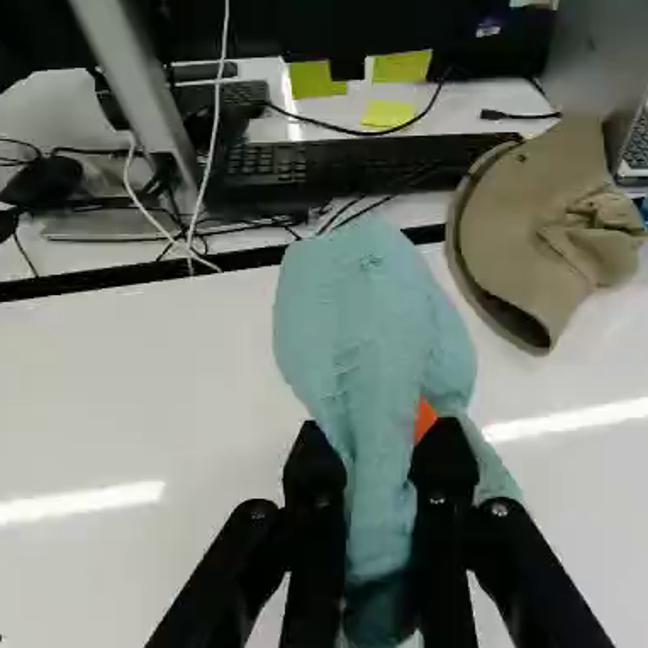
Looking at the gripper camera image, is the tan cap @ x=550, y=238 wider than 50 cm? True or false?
false
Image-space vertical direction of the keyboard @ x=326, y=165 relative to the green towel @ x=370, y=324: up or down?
up
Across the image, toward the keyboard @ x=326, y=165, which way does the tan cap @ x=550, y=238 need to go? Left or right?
left
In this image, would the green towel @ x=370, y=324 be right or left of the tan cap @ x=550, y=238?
left
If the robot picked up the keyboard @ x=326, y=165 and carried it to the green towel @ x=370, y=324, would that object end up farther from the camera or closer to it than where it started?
closer
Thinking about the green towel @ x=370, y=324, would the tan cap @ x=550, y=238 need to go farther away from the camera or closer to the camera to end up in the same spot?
closer
